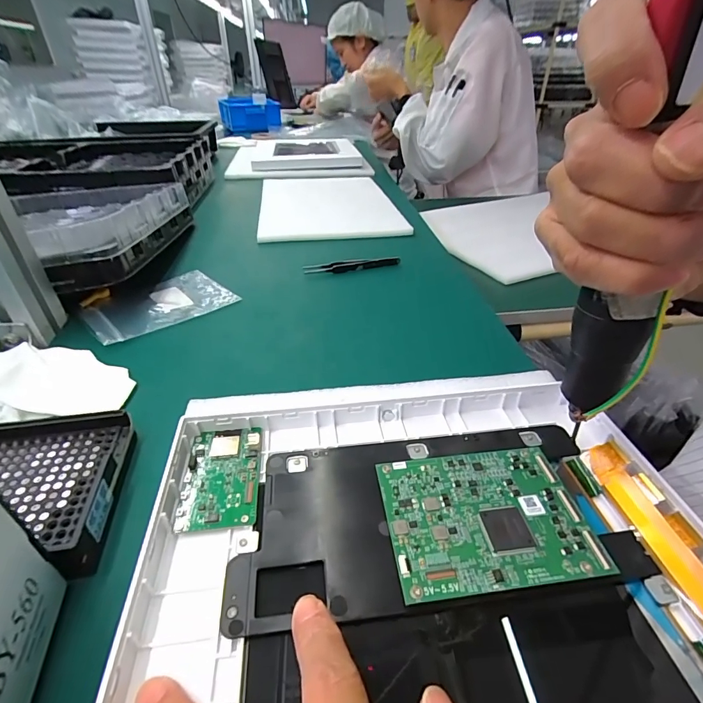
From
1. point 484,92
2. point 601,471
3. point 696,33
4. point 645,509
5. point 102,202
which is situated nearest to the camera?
point 696,33

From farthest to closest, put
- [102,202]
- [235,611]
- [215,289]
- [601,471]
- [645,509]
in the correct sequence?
1. [102,202]
2. [215,289]
3. [601,471]
4. [645,509]
5. [235,611]

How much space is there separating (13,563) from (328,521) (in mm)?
125

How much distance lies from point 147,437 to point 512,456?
0.775ft

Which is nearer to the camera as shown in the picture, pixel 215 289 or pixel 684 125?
pixel 684 125

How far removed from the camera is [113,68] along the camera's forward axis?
176.1cm

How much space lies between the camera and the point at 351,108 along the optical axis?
165.3 centimetres

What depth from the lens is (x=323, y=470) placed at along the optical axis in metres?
0.219

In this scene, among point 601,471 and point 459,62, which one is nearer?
point 601,471

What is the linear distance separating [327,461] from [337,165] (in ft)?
2.764

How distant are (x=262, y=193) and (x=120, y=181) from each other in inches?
13.42

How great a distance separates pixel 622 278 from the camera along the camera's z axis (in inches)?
6.01

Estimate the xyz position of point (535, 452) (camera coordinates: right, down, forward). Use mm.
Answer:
(103, 57, 222)

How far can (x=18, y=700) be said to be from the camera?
0.463 feet

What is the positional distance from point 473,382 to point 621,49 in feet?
0.686

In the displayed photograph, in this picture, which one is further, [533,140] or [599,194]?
[533,140]

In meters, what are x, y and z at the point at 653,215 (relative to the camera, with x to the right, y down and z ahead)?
(0.105, -0.047, 0.138)

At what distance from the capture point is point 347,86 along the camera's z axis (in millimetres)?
1558

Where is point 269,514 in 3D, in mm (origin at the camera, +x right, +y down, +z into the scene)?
(-41, 81, 198)

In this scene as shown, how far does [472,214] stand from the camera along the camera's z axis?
0.751 m

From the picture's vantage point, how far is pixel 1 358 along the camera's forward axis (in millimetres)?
291

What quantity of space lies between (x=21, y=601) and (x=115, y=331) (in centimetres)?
24.1

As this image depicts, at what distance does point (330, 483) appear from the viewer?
0.212 m
